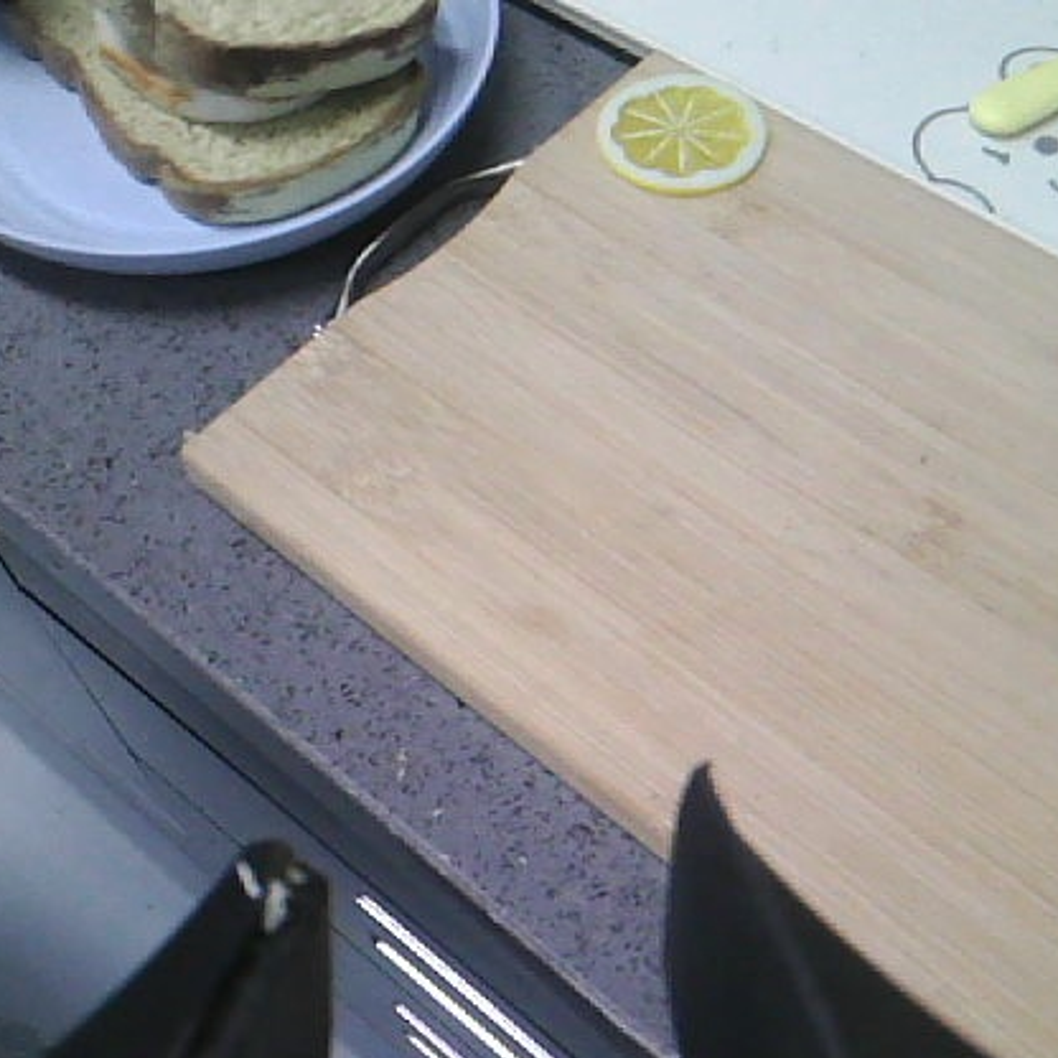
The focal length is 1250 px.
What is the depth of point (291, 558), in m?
0.367
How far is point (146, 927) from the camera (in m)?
1.157
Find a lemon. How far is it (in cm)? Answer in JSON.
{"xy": [680, 133], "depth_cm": 43.3}
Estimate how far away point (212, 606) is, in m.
0.366
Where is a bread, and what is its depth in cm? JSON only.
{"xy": [222, 171], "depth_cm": 43.1}
